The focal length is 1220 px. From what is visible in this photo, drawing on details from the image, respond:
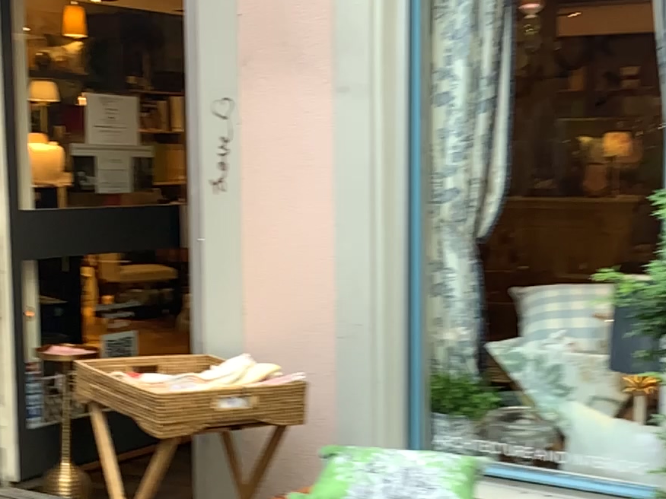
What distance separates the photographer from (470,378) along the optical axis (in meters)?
3.87

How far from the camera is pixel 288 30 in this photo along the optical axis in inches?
149

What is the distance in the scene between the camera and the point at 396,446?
3.69m

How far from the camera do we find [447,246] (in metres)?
3.82

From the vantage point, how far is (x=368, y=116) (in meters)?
3.62

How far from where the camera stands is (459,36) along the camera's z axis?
378 cm

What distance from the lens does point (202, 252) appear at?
13.4 ft

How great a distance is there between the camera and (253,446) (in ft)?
13.0

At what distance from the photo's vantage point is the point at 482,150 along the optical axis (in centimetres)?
382
